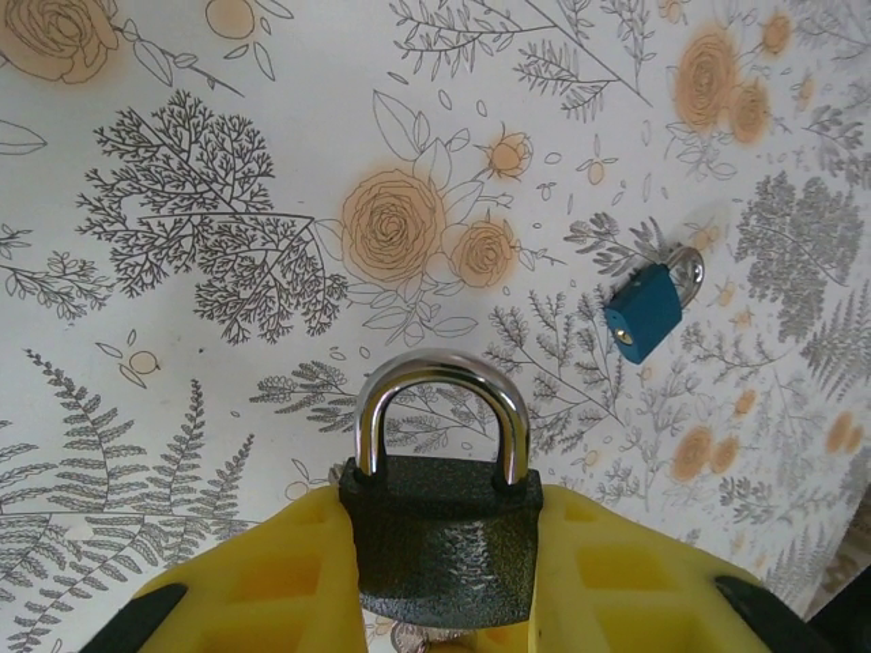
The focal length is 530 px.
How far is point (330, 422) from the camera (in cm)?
19.7
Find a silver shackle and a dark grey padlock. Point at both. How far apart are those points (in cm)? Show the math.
Silver shackle: pixel (425, 366), depth ≈ 8.0 cm
Dark grey padlock: pixel (445, 527), depth ≈ 8.0 cm
Difference in the image plane ≈ 2.4 cm
Depth difference = 8.0 - 8.0 = 0.0 cm
Straight-line distance = sqrt(difference in the image plane^2 + depth difference^2) = sqrt(2.4^2 + 0.0^2) = 2.4 cm
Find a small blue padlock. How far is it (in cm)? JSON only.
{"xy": [643, 313], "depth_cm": 25.2}
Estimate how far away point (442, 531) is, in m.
0.080
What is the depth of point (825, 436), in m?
0.442
